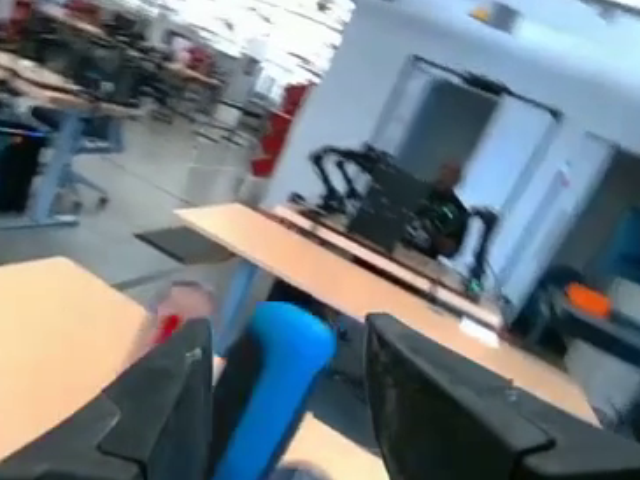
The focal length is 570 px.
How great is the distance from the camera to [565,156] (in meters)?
4.313

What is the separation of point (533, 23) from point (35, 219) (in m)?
3.617

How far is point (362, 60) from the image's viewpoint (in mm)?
4558

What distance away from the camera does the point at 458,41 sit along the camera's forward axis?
4.388m

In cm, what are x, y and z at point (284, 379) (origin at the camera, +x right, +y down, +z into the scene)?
(-1.2, 4.7, 19.1)

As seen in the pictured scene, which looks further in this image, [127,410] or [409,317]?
[409,317]

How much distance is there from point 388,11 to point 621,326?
2803 mm

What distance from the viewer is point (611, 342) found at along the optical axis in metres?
2.837

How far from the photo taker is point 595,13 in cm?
418.7

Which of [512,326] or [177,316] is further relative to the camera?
[512,326]

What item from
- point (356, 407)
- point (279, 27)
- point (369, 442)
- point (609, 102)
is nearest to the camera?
point (369, 442)

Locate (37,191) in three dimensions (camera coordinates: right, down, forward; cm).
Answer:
(-169.6, -29.4, 321.7)

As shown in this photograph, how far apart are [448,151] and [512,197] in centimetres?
51.2

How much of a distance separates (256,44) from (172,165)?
4.321 ft

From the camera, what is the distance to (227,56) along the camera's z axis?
15.763 ft

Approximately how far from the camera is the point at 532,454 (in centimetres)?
6.5

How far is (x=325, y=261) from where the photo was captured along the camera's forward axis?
2.662m

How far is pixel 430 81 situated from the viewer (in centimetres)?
401.8

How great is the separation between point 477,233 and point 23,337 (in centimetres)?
275.5

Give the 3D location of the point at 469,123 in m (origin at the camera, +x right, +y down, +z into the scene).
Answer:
(0.966, -0.775, 4.010)

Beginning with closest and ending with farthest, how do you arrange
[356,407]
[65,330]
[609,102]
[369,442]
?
[65,330], [369,442], [356,407], [609,102]

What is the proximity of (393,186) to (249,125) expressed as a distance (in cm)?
236.3
